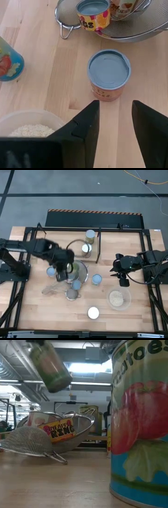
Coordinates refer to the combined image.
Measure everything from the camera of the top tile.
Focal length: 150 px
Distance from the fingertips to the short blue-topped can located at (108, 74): 116 millimetres.
